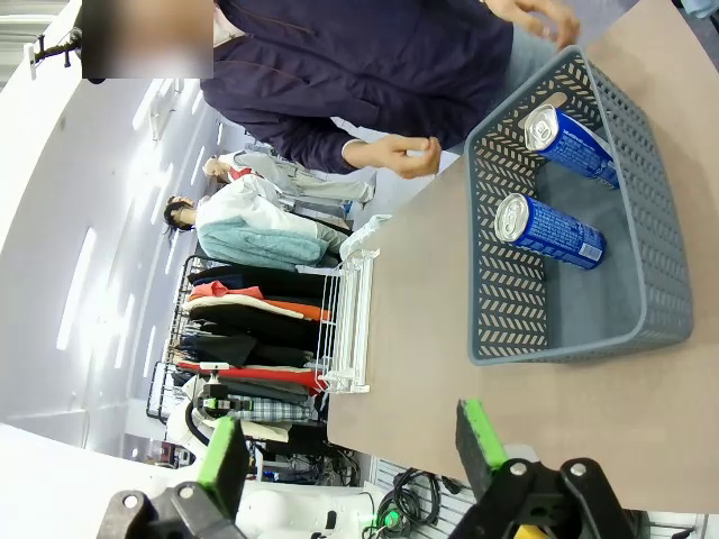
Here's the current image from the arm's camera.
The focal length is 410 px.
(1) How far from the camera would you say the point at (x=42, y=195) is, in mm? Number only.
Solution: 2126
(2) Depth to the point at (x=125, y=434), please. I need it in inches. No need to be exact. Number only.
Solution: 146
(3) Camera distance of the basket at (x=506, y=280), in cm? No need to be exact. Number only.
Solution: 48
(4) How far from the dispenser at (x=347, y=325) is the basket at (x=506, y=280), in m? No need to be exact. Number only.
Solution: 0.75
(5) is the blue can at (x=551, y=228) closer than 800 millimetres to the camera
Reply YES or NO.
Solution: YES.
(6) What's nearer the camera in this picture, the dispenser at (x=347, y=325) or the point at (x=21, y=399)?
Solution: dispenser at (x=347, y=325)
